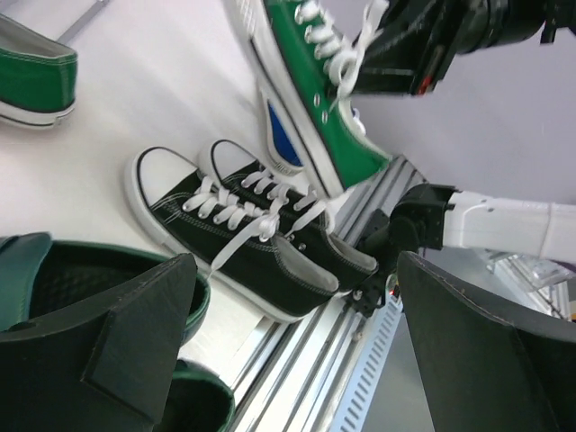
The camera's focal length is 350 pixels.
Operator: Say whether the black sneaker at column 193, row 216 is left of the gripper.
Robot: Yes
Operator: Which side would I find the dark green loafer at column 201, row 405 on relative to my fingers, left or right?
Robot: left
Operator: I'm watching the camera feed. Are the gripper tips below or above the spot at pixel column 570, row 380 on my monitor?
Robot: Above
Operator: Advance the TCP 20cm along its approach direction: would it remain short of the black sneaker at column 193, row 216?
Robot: No
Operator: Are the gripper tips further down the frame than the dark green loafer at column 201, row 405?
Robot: No
